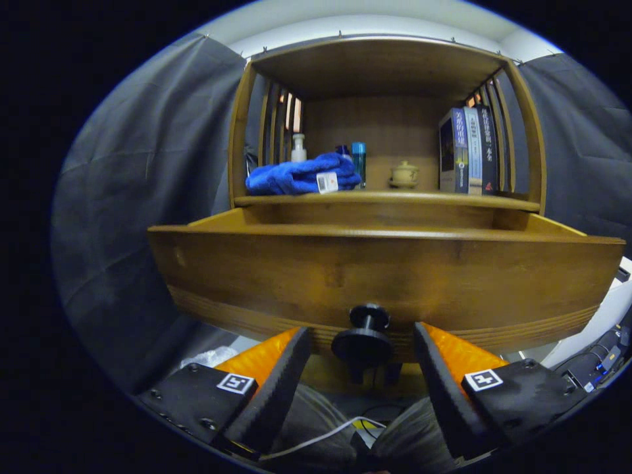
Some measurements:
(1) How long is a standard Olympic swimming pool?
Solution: A standard Olympic swimming pool is 50 metres long.
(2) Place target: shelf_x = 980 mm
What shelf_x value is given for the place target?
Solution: 980 mm
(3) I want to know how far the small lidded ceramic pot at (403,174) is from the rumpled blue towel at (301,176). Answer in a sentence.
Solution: The distance from the small lidded ceramic pot at (403,174) to the rumpled blue towel at (301,176) is 35 cm.
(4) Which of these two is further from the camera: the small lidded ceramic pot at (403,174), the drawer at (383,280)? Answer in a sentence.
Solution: Looking at the small lidded ceramic pot at (403,174) and the drawer at (383,280), the one further back is the small lidded ceramic pot.
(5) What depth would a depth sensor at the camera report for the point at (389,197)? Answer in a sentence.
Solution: From the lens, the point at (389,197) is about 31 cm away.
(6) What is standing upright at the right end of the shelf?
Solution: A few thick books are standing there.
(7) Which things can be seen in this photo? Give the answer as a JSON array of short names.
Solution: ["wooden cabinet", "open drawer", "black knob", "blue towel", "white bottle", "teal bottle", "lidded pot", "books", "dark cloth backdrop", "gripper fingers", "white cable"]
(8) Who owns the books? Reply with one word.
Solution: Unknown
